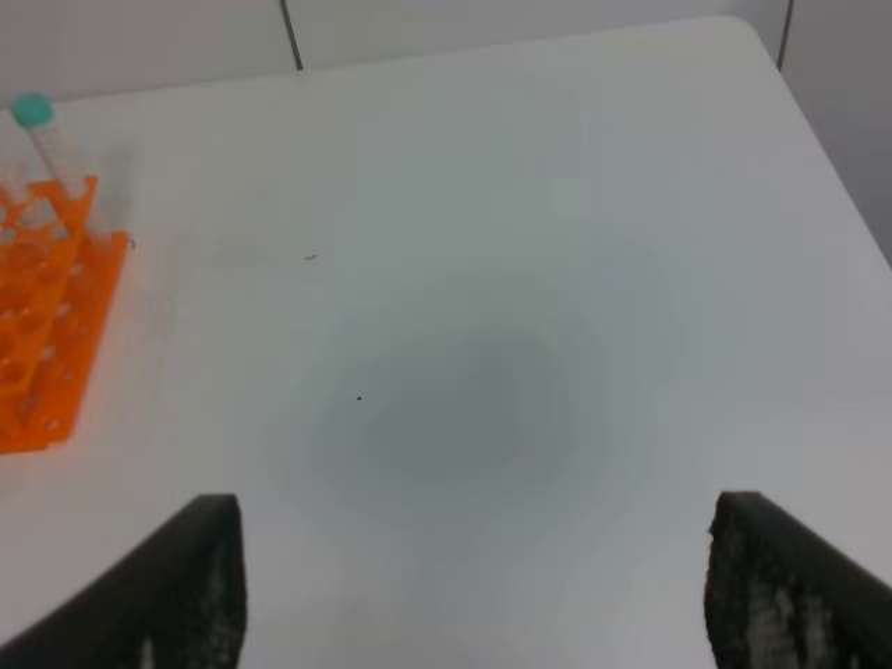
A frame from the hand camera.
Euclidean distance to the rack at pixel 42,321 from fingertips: 40.9 centimetres
